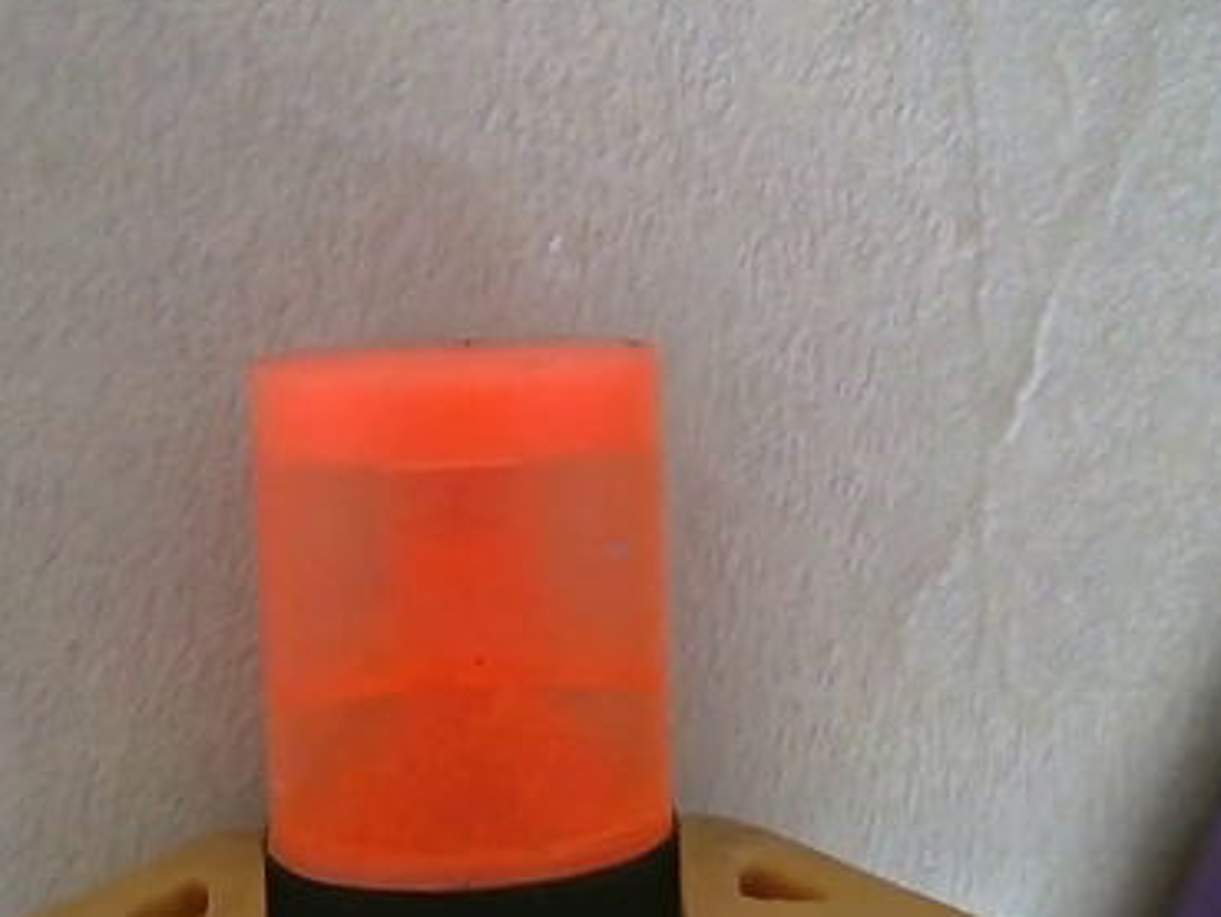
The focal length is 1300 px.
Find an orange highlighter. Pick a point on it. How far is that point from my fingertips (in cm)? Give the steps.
Where the fingertips would meet: at (467, 889), depth ≈ 9.4 cm
Orange highlighter: at (458, 501), depth ≈ 7.6 cm
Ahead = object depth − fingertip depth = 7.6 − 9.4 = -1.8 cm
Right of the fingertips ≈ -0.1 cm
Down from the fingertips ≈ -2.9 cm
Distance = √(ahead² + right² + down²) = √((-1.8)² + (-0.1)² + (-2.9)²) = 3.4 cm
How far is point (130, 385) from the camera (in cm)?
9.4
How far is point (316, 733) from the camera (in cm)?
7.9
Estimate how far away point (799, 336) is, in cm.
9.8
